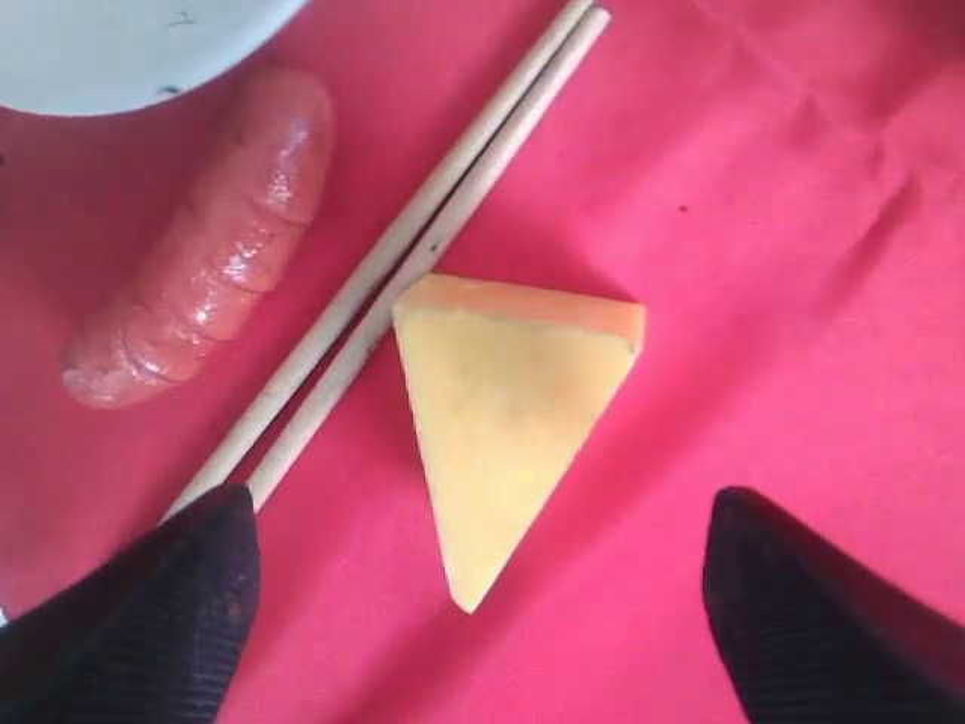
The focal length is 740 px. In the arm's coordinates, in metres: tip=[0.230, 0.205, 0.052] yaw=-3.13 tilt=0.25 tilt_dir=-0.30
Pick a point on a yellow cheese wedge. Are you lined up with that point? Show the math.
Yellow cheese wedge: pixel (514, 368)
Going straight down, the gripper lands at: (512, 449)
Error right in the picture: about -0.001 m
Error up in the picture: about 0.017 m
Picture right, in the arm's axes = (cos(yaw), sin(yaw)) = (cos(-3.13), sin(-3.13)) = (-1.000, -0.012)
Picture up, in the arm's axes = (-sin(yaw), cos(yaw)) = (0.012, -1.000)
Move = error right * picture right + error up * picture up = -0.001 * (-1.000, -0.012) + 0.017 * (0.012, -1.000) = (0.001, -0.017) m
New position = tip + move = (0.230, 0.205) + (0.001, -0.017) = (0.231, 0.188) m
Distance to move = sqrt(0.001^2 + (-0.017)^2) = 0.017 m
Lined up (within 0.02 m)? 0.017 < 0.02, so yes
